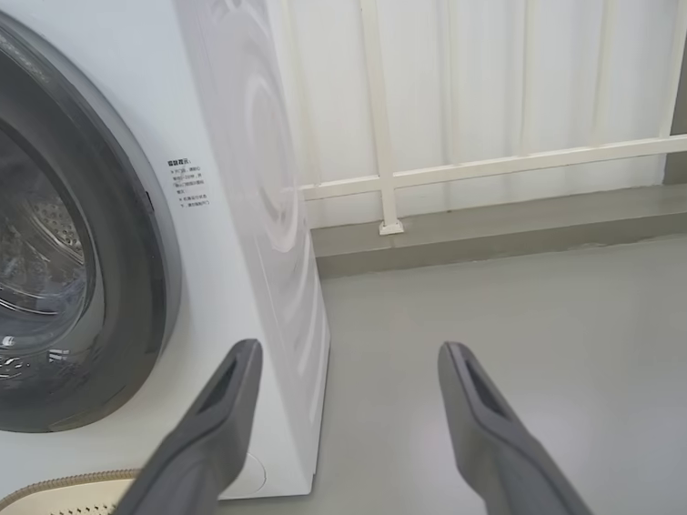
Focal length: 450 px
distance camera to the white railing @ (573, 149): 1.155 m
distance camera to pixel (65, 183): 0.390 m
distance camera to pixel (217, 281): 0.447 m
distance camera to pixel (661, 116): 1.143 m
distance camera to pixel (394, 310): 1.042 m
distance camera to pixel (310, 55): 1.086 m
